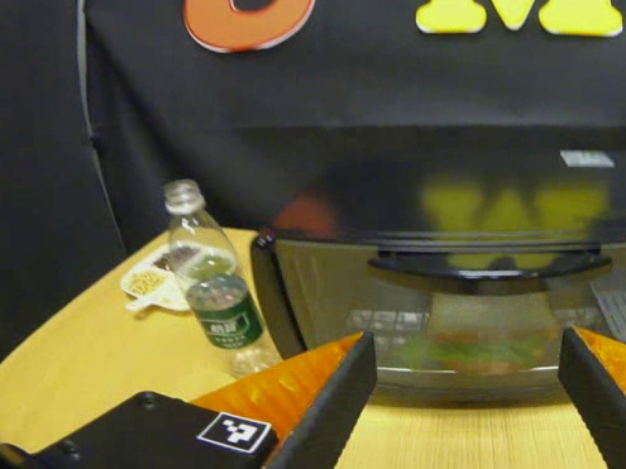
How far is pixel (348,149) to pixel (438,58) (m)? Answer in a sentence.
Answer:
A straight line from pixel (348,149) to pixel (438,58) would be 0.223 metres long.
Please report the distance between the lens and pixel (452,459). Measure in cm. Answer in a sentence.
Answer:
The camera is separated from pixel (452,459) by 26.2 centimetres.
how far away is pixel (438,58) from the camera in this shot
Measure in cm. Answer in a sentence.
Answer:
Pixel (438,58) sits 54.6 centimetres from the camera.
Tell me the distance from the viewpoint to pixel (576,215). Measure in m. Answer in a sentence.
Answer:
In this image, the depth of pixel (576,215) is roughly 0.221 metres.
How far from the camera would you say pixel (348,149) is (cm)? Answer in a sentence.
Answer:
The range from the camera to pixel (348,149) is 65.5 centimetres.
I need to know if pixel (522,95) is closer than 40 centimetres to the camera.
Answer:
no
